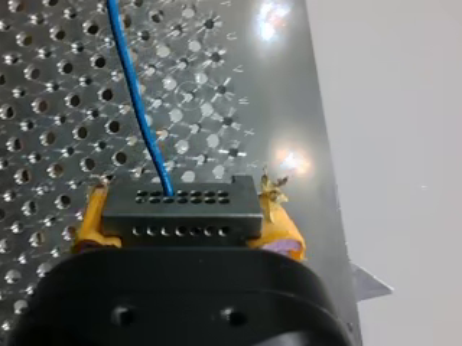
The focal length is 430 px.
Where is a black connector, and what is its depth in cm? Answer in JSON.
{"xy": [179, 205], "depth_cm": 11.5}
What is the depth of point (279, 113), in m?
0.28
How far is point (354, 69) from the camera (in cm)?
28.9
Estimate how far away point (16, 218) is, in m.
0.27
